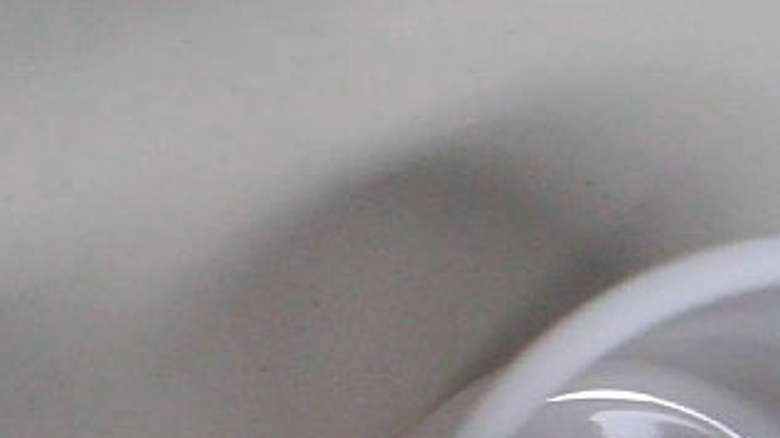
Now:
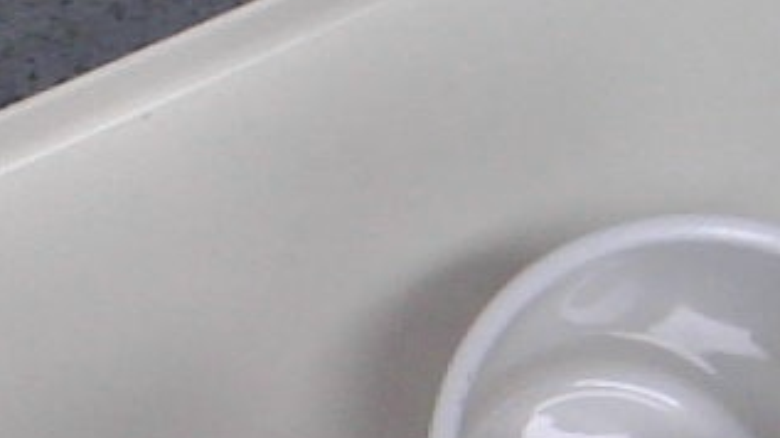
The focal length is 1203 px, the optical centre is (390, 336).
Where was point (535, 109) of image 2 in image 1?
out of view
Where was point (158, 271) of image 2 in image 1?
out of view
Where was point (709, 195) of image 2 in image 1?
[722, 110]
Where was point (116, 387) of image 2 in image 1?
out of view
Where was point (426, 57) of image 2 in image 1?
out of view
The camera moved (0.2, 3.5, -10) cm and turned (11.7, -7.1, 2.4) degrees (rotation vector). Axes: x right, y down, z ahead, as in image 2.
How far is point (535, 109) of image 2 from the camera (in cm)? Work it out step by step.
In image 1: out of view, so can't triangulate
Estimated depth ~ 30.5 cm
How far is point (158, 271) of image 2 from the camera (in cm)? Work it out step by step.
In image 1: out of view, so can't triangulate
Estimated depth ~ 28.9 cm
